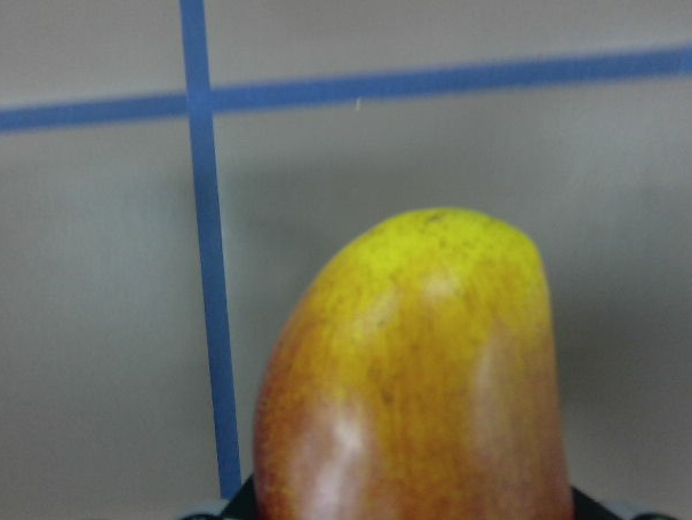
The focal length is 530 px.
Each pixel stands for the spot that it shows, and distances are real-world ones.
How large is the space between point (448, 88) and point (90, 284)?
171 mm

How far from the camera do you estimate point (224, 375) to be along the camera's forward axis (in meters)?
0.227

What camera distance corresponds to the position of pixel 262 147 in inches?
8.49

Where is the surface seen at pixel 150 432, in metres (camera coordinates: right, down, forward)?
(-0.086, 0.076, 0.235)

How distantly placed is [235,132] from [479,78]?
0.099m

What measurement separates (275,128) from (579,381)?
15.8 centimetres

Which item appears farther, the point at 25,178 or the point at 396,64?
the point at 25,178

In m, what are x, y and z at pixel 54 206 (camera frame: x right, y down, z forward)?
(-0.125, -0.023, 0.230)

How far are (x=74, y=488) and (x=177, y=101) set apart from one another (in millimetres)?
179

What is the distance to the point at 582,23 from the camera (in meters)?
0.195

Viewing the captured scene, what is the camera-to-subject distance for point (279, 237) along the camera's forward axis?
21.8 cm

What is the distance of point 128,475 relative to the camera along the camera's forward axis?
0.238 meters

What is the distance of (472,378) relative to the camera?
14.2cm

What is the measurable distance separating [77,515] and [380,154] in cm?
21.3

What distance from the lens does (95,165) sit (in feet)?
0.741

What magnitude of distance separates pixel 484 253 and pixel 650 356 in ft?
0.298

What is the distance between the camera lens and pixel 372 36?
0.204 meters

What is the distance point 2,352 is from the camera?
0.785ft

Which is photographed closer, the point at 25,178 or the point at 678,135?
the point at 678,135

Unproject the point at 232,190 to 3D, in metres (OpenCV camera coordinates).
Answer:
(-0.047, -0.029, 0.219)
